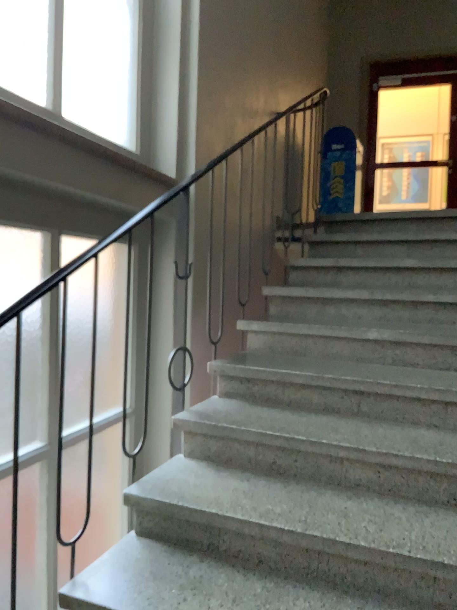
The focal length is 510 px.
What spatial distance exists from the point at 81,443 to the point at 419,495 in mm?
1324

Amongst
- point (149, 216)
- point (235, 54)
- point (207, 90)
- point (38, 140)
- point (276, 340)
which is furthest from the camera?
point (235, 54)

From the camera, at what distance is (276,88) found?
416 cm

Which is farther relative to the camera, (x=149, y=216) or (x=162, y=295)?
(x=162, y=295)

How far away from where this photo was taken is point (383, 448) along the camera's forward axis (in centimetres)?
169

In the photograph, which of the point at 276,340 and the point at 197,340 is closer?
the point at 276,340

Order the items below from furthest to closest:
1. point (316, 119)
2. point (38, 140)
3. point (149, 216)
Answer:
point (316, 119), point (149, 216), point (38, 140)

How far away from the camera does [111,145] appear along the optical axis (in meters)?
2.04

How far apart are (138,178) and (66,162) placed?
449 millimetres

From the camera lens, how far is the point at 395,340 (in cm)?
227

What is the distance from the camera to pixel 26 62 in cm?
183

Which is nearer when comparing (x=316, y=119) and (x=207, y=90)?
(x=207, y=90)

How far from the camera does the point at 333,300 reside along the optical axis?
2.69 meters

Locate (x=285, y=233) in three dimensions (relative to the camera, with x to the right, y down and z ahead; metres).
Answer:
(0.36, -0.41, 3.22)

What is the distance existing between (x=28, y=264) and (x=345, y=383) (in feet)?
4.21

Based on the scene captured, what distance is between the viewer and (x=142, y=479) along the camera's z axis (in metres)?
1.77

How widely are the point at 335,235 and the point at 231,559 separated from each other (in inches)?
85.8

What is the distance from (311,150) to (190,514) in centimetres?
314

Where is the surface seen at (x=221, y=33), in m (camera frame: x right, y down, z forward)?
(-0.04, -1.55, 3.00)

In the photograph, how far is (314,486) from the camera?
1.74m

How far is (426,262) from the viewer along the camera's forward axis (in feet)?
9.41

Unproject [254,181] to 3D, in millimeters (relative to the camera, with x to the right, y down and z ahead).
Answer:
(155, -670, 2934)

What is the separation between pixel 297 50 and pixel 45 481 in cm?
438
